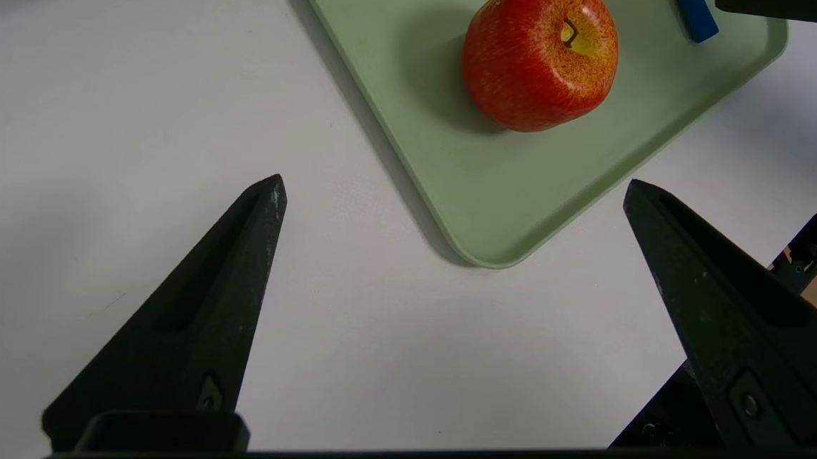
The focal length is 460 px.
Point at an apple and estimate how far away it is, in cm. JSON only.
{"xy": [540, 50], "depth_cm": 21.2}
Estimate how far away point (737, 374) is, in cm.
8.2
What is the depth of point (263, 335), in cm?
22.0
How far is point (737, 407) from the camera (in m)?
0.08
